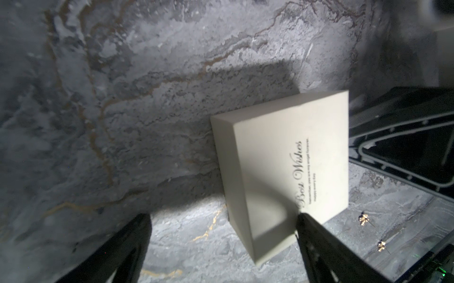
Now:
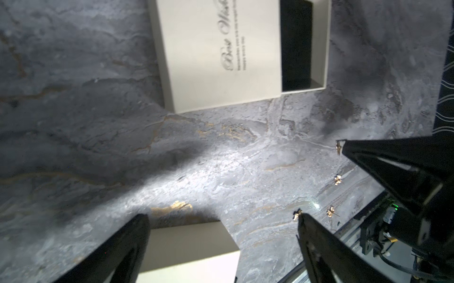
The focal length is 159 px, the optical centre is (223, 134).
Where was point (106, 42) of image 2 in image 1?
[182, 144]
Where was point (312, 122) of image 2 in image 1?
[360, 191]
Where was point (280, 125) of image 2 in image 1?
hidden
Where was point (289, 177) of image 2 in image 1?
hidden
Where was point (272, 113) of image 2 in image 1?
hidden
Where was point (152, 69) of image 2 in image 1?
[219, 162]
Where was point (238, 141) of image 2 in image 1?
hidden
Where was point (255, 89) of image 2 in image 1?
[324, 193]
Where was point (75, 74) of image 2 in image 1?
[152, 177]
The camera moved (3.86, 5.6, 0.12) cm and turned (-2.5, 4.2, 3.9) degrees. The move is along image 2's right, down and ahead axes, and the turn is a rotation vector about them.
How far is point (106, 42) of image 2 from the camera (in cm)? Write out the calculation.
In image 1: (182, 144)
Lens distortion: small, but non-square pixels can throw off triangulation
Estimated depth ≈ 9.6 cm
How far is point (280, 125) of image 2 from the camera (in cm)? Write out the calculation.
In image 1: hidden, so can't triangulate
Estimated depth ≈ 17.1 cm
